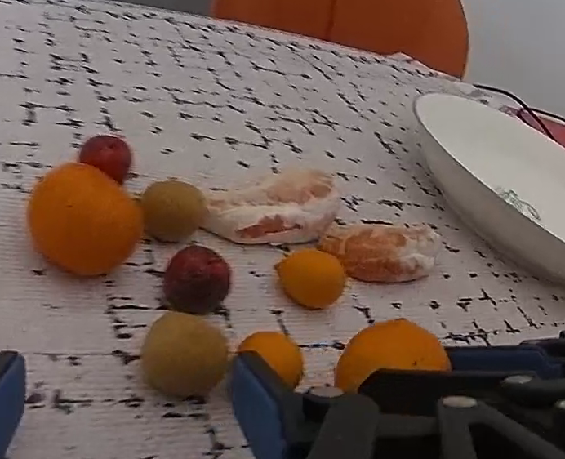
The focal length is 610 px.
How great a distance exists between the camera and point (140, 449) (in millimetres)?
165

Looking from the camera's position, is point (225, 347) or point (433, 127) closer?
point (225, 347)

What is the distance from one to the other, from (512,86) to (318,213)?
1.089 metres

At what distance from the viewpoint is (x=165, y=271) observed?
0.713 ft

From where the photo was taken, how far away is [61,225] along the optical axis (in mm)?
195

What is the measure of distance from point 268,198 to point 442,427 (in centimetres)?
18.9

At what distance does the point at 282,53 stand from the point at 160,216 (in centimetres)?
31.3

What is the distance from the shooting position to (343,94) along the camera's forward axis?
0.468 metres

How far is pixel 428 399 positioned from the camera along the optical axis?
0.161 m

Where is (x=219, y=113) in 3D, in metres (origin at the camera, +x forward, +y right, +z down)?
(0.353, -0.036, -0.068)

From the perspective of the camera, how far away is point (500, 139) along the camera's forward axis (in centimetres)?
46.4

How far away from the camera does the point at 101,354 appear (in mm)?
189

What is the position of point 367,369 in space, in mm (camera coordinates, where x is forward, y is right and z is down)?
(185, 27, 43)

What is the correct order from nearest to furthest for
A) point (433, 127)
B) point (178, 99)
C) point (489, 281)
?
1. point (489, 281)
2. point (178, 99)
3. point (433, 127)

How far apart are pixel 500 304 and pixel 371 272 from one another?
85mm

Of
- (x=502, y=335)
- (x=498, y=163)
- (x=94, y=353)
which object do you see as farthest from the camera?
(x=498, y=163)

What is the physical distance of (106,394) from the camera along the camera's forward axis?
17.6 centimetres

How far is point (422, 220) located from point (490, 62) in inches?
41.70

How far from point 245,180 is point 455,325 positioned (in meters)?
0.127

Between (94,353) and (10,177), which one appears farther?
(10,177)

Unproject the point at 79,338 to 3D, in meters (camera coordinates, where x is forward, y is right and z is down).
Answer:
(0.190, -0.066, 0.036)

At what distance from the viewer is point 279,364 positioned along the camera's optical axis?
0.186 m

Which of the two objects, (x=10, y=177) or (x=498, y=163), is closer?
(x=10, y=177)
